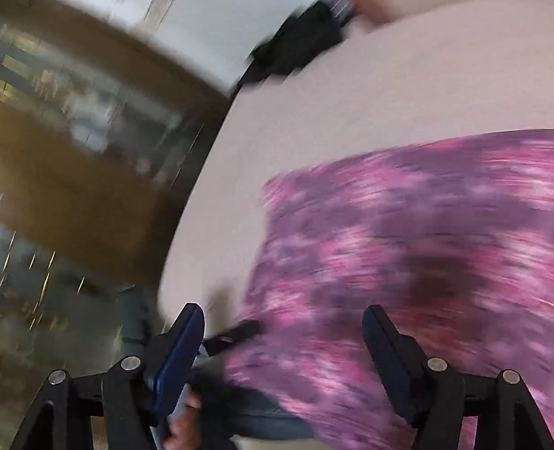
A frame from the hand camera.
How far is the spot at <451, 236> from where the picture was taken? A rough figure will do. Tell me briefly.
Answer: 19 centimetres from the camera.
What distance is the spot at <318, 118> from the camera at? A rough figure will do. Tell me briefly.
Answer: Estimated at 48 centimetres.
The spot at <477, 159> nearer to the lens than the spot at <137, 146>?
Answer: Yes.
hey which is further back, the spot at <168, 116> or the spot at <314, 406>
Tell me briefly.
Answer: The spot at <168, 116> is farther.
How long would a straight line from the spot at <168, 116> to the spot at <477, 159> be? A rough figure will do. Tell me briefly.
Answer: Looks like 117 centimetres.
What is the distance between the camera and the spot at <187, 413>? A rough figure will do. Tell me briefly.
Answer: It's 24 centimetres away.
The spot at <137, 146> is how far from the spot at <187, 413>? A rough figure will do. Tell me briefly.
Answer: Looks like 104 centimetres.
